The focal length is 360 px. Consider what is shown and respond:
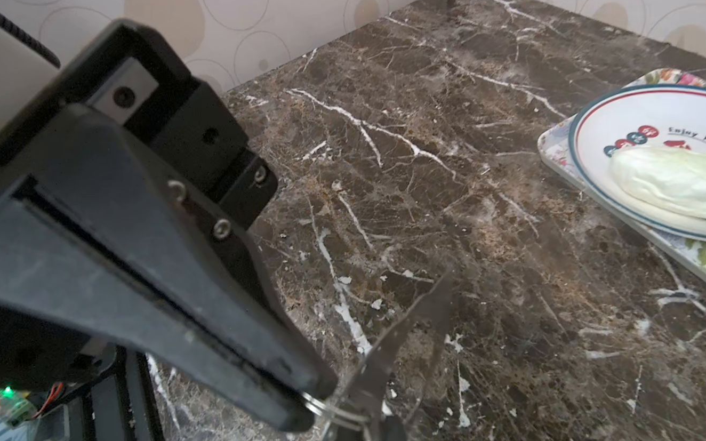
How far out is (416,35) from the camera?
594mm

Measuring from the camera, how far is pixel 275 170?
0.447m

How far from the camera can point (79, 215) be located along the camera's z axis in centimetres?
8.3

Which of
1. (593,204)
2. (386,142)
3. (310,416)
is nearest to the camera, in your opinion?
(310,416)

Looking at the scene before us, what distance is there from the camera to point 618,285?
0.279m

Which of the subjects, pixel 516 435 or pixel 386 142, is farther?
pixel 386 142

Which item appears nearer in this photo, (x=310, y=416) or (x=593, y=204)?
(x=310, y=416)

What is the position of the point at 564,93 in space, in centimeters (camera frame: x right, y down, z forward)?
(26.4, -14.7, 43.9)

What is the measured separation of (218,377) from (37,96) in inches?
3.47

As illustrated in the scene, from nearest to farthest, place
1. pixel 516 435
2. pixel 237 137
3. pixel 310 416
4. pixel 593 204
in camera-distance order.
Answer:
pixel 310 416 → pixel 237 137 → pixel 516 435 → pixel 593 204

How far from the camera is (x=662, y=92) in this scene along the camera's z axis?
37.3cm

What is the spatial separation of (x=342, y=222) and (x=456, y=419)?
0.202 metres

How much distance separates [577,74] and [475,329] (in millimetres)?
367

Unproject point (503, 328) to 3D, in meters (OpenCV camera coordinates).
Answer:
(0.120, 0.081, 0.275)

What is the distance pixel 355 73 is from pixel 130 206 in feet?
1.694

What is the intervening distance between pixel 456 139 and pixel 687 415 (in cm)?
30.8

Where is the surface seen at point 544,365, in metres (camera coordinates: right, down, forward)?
(0.142, 0.101, 0.254)

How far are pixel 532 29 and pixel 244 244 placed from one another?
0.592m

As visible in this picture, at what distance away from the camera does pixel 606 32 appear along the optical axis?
505 millimetres

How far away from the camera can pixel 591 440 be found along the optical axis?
220mm

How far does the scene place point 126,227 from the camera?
8.2 centimetres

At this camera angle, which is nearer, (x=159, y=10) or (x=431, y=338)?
(x=431, y=338)

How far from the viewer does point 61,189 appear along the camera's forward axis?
8.4 centimetres
